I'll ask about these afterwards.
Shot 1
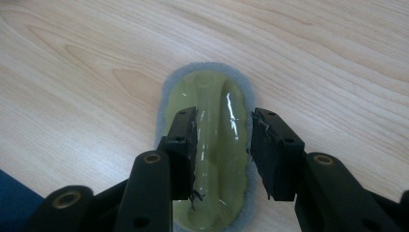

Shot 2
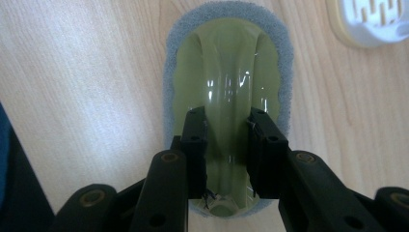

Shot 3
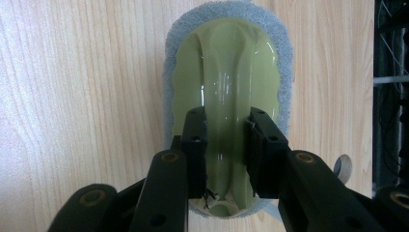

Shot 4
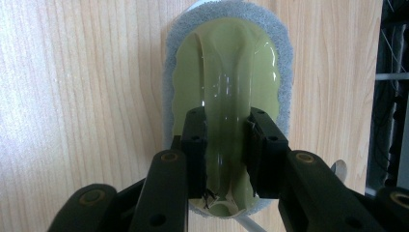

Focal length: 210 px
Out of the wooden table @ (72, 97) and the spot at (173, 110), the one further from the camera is the wooden table @ (72, 97).
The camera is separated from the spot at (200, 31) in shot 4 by 9.6 centimeters.
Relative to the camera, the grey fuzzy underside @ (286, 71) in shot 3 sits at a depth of 12.3 centimeters.
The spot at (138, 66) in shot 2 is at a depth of 15.2 centimeters.
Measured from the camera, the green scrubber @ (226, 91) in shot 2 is 9.3 centimeters away.
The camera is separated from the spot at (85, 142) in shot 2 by 15.2 centimeters.
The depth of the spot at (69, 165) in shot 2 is 15.2 centimeters.
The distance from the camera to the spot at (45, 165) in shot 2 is 14.9 centimeters.
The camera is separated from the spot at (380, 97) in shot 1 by 18.4 centimeters.
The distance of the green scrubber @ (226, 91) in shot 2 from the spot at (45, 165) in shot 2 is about 14.4 centimeters.
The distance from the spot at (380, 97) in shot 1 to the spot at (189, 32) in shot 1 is 18.4 centimeters.
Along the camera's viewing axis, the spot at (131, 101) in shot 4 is 16.5 centimeters out.
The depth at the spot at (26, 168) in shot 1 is 18.5 centimeters.
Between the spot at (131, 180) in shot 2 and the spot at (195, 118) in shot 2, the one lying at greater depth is the spot at (131, 180) in shot 2.
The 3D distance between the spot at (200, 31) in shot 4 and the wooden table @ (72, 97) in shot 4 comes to 10.6 centimeters.
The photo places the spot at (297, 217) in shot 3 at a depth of 6.6 centimeters.
